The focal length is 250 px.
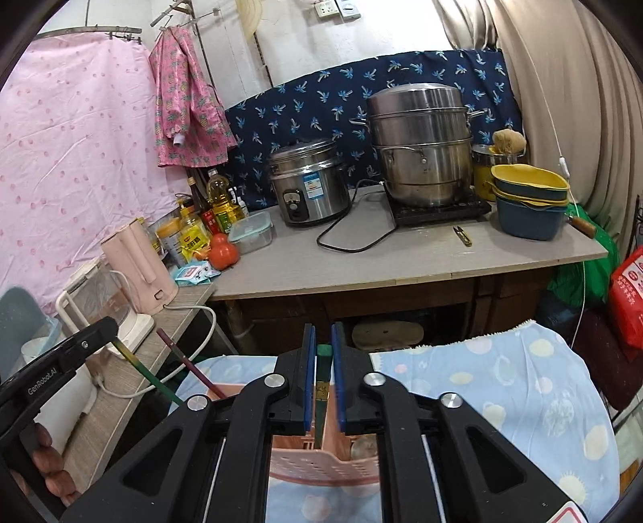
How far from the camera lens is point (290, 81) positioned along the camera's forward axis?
75.8 centimetres

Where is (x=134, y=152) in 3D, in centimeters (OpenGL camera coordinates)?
(-75.6, 47.2, -69.6)

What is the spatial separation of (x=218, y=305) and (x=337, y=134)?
758mm

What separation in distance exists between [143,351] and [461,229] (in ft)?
2.688

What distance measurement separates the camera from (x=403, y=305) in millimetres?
649

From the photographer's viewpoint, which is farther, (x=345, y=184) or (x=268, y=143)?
(x=268, y=143)

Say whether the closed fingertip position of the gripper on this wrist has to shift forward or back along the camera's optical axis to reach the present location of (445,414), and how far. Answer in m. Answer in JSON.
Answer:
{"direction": "back", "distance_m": 0.076}

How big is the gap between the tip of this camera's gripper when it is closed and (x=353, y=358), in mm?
43

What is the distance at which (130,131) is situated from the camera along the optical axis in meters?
0.655

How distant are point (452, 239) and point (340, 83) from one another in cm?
69.6

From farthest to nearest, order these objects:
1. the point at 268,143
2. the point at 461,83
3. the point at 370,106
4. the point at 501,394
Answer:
the point at 268,143 → the point at 461,83 → the point at 370,106 → the point at 501,394

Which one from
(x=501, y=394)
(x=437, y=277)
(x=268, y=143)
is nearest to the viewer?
(x=501, y=394)

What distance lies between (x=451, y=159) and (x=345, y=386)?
63.0cm

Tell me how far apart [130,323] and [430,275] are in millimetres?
701

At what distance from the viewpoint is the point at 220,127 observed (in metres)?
0.833

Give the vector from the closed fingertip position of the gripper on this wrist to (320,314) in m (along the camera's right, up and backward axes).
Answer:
(-0.008, -0.095, -0.615)

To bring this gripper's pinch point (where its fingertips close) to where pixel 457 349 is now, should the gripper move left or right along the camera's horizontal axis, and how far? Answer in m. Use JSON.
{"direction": "right", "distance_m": 0.211}

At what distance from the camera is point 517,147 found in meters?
0.510

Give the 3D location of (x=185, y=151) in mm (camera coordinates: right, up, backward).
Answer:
(-574, 492, -835)

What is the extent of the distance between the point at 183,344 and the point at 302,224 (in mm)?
521

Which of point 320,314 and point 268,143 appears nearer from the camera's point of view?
point 320,314

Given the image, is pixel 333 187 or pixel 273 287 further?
pixel 333 187

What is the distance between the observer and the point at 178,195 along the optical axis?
90.4cm

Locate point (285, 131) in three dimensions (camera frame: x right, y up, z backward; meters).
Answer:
(-0.155, 0.563, -0.894)

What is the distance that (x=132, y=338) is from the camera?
0.439 meters

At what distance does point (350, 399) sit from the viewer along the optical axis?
6.7 cm

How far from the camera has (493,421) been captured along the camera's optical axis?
0.679 ft
